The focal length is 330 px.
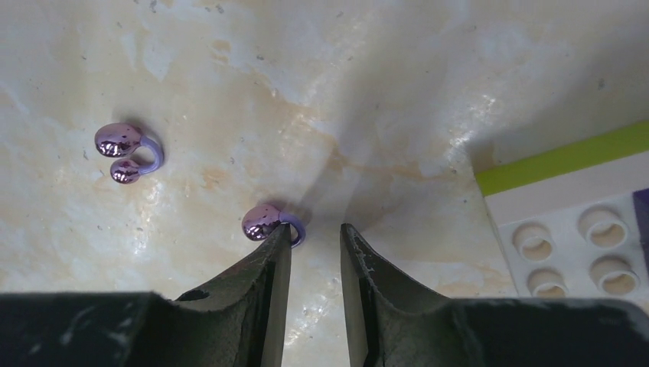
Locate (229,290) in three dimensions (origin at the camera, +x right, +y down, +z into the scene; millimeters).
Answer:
(-22, 24, 76)

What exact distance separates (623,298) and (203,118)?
15.6 centimetres

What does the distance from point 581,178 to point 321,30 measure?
95mm

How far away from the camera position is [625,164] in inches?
3.60

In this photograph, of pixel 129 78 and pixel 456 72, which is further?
pixel 129 78

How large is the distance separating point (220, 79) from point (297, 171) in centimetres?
4.9

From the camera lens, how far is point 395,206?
0.140 m

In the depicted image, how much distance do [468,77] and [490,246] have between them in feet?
0.231

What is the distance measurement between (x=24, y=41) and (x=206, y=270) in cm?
13.7

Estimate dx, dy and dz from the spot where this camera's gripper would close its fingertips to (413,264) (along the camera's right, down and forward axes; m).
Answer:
(0.044, 0.015, 0.002)

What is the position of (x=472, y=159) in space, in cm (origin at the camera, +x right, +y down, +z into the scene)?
(5.6, -1.0, 12.4)

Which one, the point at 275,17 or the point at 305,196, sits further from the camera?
the point at 305,196

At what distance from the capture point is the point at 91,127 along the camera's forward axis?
6.29 inches

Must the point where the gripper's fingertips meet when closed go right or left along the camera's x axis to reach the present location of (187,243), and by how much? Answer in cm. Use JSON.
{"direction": "left", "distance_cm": 7.0}

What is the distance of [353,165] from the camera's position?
13.6 cm

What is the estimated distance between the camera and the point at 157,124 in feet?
0.492

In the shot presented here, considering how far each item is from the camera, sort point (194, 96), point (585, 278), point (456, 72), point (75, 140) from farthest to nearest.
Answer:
point (75, 140) → point (194, 96) → point (456, 72) → point (585, 278)

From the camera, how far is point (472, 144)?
0.122m

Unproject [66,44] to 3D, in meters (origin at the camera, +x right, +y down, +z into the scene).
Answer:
(-0.113, -0.062, 0.143)

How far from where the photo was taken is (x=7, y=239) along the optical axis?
216mm

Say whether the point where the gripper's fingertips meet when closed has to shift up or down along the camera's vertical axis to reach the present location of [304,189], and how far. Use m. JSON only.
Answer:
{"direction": "up", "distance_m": 0.019}

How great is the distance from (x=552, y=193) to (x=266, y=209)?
0.108m

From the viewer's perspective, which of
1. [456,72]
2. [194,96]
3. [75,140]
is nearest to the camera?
[456,72]

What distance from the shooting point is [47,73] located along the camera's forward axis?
152mm

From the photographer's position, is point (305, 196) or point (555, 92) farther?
point (305, 196)

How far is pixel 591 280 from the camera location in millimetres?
91

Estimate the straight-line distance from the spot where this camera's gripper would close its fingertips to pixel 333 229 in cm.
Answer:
0.9
